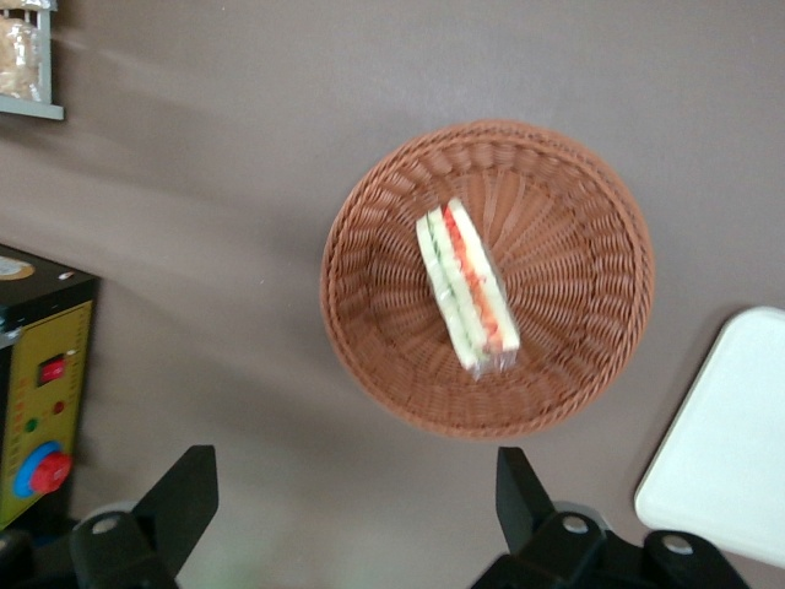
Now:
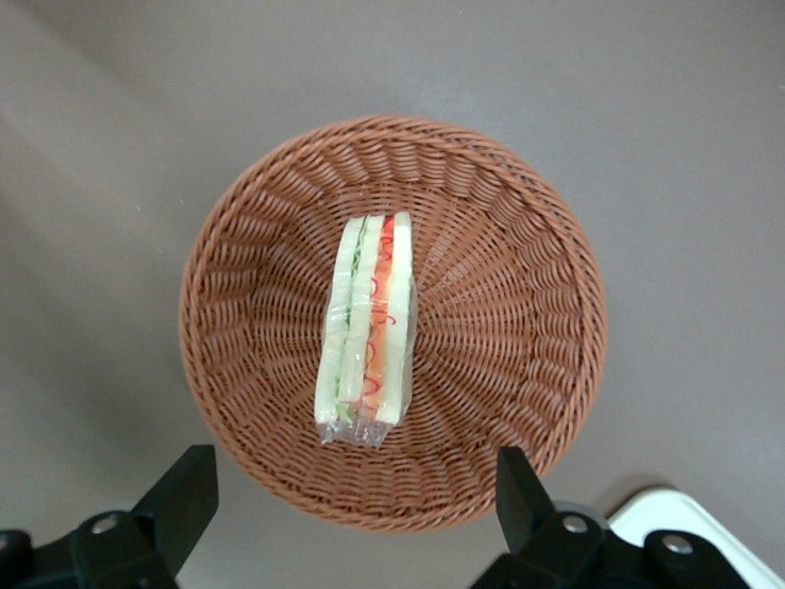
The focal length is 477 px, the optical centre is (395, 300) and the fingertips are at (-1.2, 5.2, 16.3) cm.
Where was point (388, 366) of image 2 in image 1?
[495, 311]
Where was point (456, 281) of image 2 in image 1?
[512, 230]
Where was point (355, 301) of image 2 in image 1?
[450, 278]
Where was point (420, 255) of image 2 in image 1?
[477, 223]
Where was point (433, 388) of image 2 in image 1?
[529, 313]
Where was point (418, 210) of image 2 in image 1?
[462, 191]
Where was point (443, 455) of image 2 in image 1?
[558, 359]
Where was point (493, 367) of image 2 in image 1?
[567, 279]
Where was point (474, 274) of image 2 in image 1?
[522, 218]
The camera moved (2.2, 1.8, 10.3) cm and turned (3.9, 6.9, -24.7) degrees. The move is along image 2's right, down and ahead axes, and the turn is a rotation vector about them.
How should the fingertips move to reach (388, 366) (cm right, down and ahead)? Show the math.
Same point in image 1: (495, 311)
Lens distortion: small
Corrected for the turn = (495, 311) rotated by (-3.9, -6.9, 24.7) degrees = (418, 371)
Shift in x = 418 - 388 = 30 px
Pixels from centre = 418 - 395 = 23 px
Depth = (focal length · move right - pixels from centre · move ahead) / shift = (477 · 2.2 - 23 · 10.3) / 30 = (1049.4 - 236.9) / 30 = 812.5 / 30 = 27.1 cm
Right of the camera = (x - centre x) · depth / focal length = (388 - 395) · 27.1 / 477 = -0.4 cm
Down from the camera = (y - centre y) · depth / focal length = (366 - 300) · 27.1 / 477 = 3.7 cm
Offset = (right, down, depth) - fingertips = (-0.4, 3.7, 27.1) - (-1.2, 5.2, 16.3) = (0.8, -1.5, 10.8) cm
Between the fingers? no
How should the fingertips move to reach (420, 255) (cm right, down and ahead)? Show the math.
Same point in image 1: (477, 223)
Lens distortion: small
Corrected for the turn = (477, 223) rotated by (-3.9, -6.9, 24.7) degrees = (437, 284)
Shift in y = 284 - 255 = 29 px
Pixels from centre = 284 - 300 = -16 px
Depth = (focal length · move down - pixels from centre · move ahead) / shift = (477 · 1.8 - (-16) · 10.3) / 29 = (858.6 - (-164.8)) / 29 = 1023.4 / 29 = 35.3 cm
Right of the camera = (x - centre x) · depth / focal length = (420 - 395) · 35.3 / 477 = 1.9 cm
Down from the camera = (y - centre y) · depth / focal length = (255 - 300) · 35.3 / 477 = -3.3 cm
Offset = (right, down, depth) - fingertips = (1.9, -3.3, 35.3) - (-1.2, 5.2, 16.3) = (3.1, -8.5, 19.0) cm
Between the fingers? no
